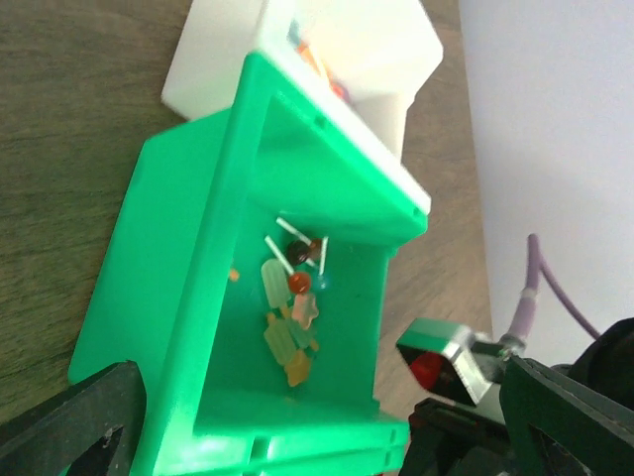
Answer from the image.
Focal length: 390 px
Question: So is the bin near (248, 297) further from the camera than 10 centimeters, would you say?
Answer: yep

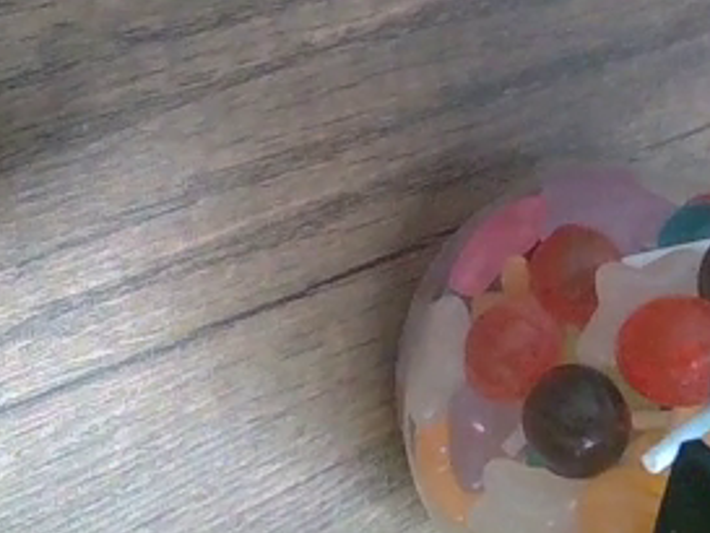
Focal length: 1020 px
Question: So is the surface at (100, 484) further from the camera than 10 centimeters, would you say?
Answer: yep

